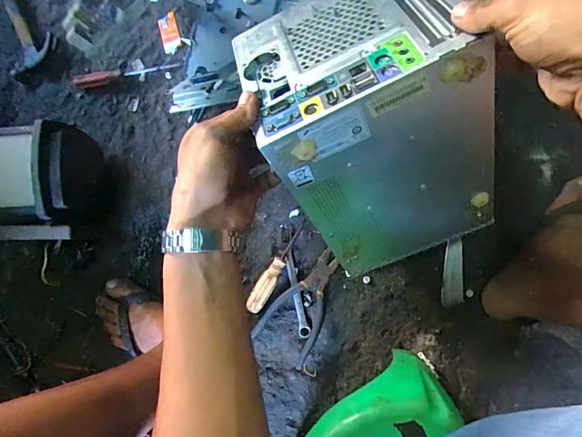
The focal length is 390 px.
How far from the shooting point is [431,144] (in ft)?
1.19

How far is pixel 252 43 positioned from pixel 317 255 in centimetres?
34.4

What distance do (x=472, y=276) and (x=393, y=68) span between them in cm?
41.8

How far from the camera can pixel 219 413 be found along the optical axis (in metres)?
0.26

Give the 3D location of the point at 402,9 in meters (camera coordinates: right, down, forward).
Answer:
(0.095, -0.179, 0.331)

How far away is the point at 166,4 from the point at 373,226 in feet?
1.84

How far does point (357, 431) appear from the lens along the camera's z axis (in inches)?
17.86

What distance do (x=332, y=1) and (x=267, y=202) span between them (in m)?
0.33

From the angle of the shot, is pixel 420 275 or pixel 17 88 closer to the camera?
pixel 420 275

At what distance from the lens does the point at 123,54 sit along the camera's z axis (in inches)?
27.50

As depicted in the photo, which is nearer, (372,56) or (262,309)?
(372,56)

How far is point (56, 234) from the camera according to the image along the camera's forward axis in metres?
0.57

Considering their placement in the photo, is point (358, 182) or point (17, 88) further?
point (17, 88)

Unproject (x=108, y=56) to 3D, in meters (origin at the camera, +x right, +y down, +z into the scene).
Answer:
(-0.325, -0.289, 0.690)

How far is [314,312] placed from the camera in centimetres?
61.5

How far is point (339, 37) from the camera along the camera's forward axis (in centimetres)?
34.7

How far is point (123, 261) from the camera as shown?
71.6 centimetres

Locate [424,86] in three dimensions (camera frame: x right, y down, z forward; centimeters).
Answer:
(10.5, -10.3, 30.3)

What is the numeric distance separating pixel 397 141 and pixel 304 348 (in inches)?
15.20

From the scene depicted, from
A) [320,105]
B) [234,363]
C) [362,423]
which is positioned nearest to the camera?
[234,363]

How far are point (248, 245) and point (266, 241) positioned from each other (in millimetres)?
30

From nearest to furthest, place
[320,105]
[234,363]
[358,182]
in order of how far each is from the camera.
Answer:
[234,363]
[320,105]
[358,182]

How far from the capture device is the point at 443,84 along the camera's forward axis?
0.30 m
